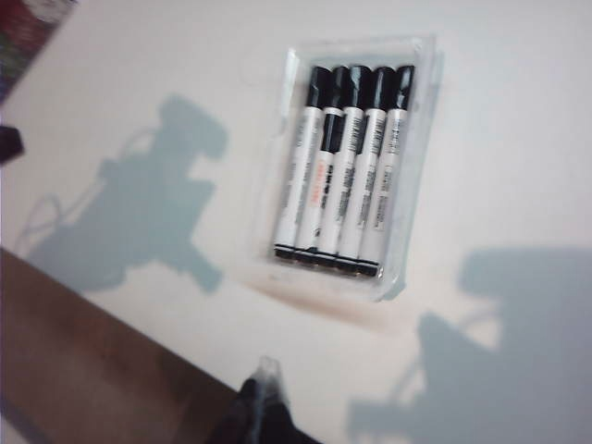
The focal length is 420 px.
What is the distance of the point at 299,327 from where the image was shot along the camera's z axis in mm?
298

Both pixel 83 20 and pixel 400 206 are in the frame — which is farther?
pixel 83 20

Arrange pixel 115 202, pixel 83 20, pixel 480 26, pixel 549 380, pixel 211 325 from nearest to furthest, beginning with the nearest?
pixel 549 380 → pixel 480 26 → pixel 211 325 → pixel 115 202 → pixel 83 20

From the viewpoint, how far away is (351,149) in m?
0.290

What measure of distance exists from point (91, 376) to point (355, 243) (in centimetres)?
25.9

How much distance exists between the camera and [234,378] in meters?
0.309

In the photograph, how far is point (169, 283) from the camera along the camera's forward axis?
1.145 feet

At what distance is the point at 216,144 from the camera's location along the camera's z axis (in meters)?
0.357

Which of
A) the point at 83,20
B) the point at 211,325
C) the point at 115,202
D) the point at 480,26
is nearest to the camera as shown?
the point at 480,26

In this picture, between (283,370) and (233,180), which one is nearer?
(283,370)

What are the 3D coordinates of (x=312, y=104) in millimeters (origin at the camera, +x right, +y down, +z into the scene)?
(8, -86, 309)

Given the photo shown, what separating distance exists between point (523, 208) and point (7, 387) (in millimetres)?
469

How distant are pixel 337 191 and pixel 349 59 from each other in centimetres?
9.8

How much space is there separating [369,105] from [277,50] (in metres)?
0.108

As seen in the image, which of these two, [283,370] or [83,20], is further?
[83,20]

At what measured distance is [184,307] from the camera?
33.8cm

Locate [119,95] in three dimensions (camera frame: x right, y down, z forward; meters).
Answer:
(-0.178, -0.123, 0.416)

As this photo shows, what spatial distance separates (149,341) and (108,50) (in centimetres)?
29.7

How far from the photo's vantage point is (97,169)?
0.409 metres

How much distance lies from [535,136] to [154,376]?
0.324 m

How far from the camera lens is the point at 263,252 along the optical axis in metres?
0.320

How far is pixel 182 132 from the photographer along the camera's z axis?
1.229ft

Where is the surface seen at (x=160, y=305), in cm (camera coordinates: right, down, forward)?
(-11.6, 7.0, 34.8)
